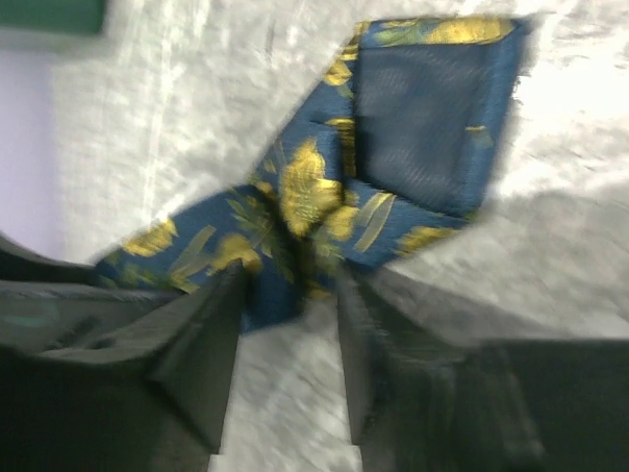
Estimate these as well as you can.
the fabric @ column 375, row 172 separation from fingertips: 47 mm
